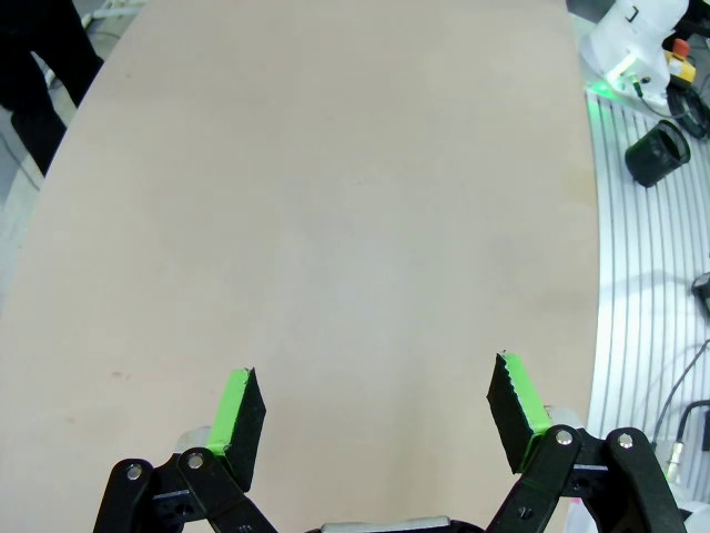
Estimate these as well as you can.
Operator: What's the camera's distance to pixel column 273, row 214?
a) 361 millimeters
b) 242 millimeters
c) 162 millimeters
Robot: a
Operator: Could you estimate how far pixel column 80, row 252 is from the camera?
a) 340 millimeters
b) 577 millimeters
Robot: a
Operator: Measure the straight-line distance from pixel column 306, row 505 to pixel column 580, row 288.
a) 328 millimeters
b) 226 millimeters
Robot: a
Operator: Less than 190 millimeters from the camera: is that where pixel column 150, row 80 is?
a) Yes
b) No
Robot: b
